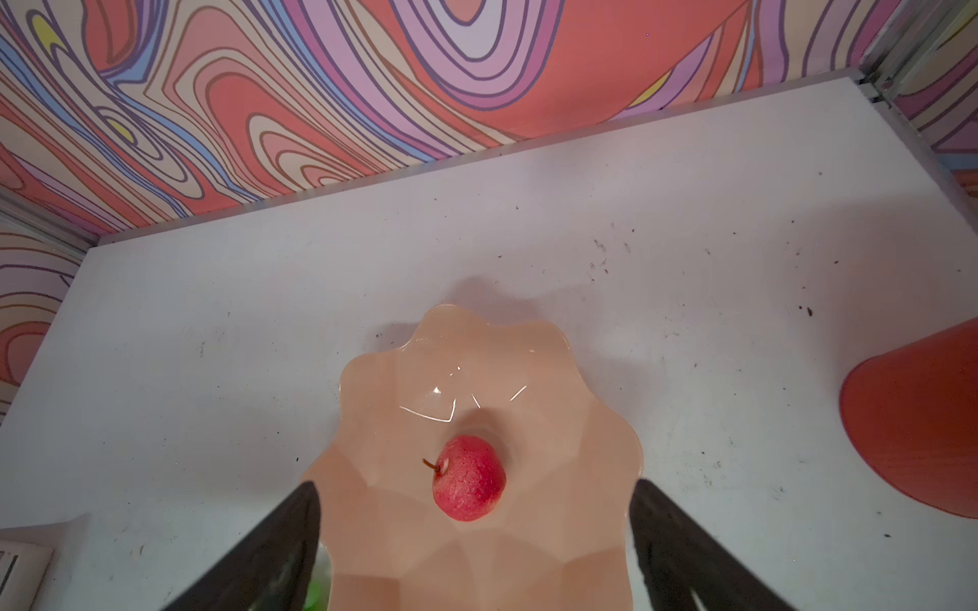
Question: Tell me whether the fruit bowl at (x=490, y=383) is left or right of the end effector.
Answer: right

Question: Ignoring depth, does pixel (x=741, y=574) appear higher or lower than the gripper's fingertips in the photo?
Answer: lower

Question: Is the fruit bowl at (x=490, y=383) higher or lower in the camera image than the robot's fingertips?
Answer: higher

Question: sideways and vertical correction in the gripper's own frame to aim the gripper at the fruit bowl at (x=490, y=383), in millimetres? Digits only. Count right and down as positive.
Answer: (20, 123)

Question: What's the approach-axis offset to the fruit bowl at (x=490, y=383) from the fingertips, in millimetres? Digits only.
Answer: 198

